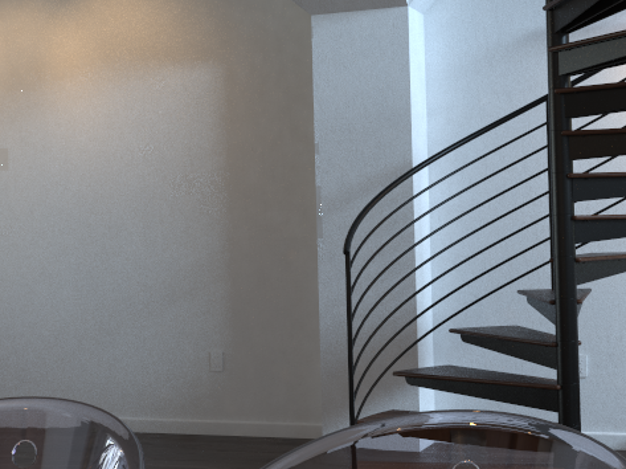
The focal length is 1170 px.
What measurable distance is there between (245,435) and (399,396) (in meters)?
1.19

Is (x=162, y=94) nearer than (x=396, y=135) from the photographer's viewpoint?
No

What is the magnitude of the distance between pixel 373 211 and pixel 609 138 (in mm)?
1944

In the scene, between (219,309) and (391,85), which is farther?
(219,309)

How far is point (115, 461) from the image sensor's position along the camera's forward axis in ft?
5.14

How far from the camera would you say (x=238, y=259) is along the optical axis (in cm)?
743

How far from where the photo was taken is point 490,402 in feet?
22.4

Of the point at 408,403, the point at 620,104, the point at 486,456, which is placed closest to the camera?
the point at 486,456

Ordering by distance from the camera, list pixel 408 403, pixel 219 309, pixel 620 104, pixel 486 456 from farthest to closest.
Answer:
pixel 219 309 → pixel 408 403 → pixel 620 104 → pixel 486 456

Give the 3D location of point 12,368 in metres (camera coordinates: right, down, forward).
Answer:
(-2.04, 0.91, 8.10)

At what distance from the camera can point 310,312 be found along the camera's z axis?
23.8ft

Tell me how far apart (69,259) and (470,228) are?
2765 mm

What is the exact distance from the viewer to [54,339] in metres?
7.96

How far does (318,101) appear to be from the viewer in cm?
689

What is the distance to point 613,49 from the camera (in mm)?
4832

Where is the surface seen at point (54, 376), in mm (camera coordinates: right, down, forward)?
(-1726, 952, 7963)

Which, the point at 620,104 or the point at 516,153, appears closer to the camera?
the point at 620,104

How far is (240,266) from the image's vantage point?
24.4 ft

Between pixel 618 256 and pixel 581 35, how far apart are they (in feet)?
5.49

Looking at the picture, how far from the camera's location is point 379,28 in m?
6.74

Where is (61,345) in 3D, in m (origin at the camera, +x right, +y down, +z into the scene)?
(-1.68, 0.74, 7.94)

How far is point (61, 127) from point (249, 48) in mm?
1465

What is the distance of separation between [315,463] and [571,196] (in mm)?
3896
